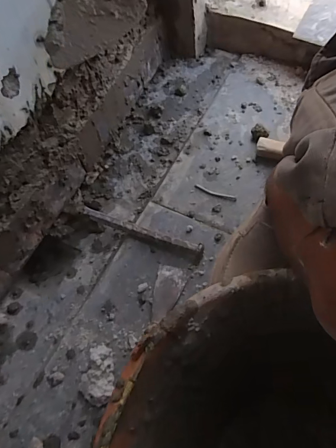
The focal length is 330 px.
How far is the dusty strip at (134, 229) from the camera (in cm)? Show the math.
Opposite edges: (81, 212), (201, 251)
Real size ≈ 19.5 cm
Apparent size = √((201 - 81)² + (251 - 212)²) = 126 px
Distance = focal length × real size / apparent size = 330 × 19.5 / 126 = 51.1 cm
